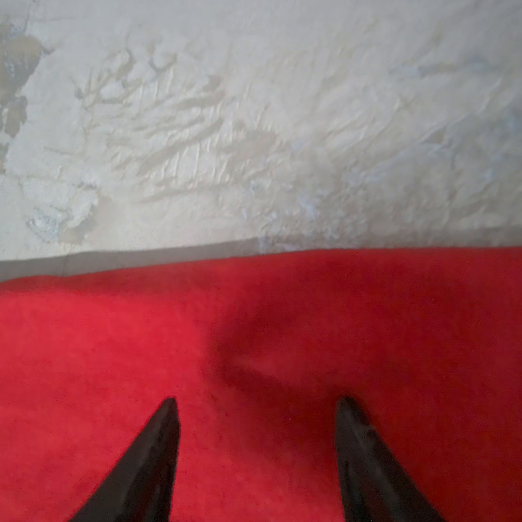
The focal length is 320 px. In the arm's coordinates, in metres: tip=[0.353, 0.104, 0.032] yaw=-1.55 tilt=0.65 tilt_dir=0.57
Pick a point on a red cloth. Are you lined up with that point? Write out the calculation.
Red cloth: at (512, 360)
Going straight down, the gripper lands at: (266, 410)
Error right in the picture ≈ 0.068 m
Error up in the picture ≈ 0.022 m
Picture right, in the arm's axes = (cos(yaw), sin(yaw)) = (cos(-1.55), sin(-1.55)) = (0.021, -1.000)
Picture up, in the arm's axes = (-sin(yaw), cos(yaw)) = (1.000, 0.021)
Move = error right * picture right + error up * picture up = 0.068 * (0.021, -1.000) + 0.022 * (1.000, 0.021) = (0.023, -0.068) m
Target = tip + move = (0.353, 0.104) + (0.023, -0.068) = (0.376, 0.036) m
Distance to move = sqrt(0.023^2 + (-0.068)^2) = 0.072 m
Lined up (within 0.02 m)? 0.072 >= 0.02, so no
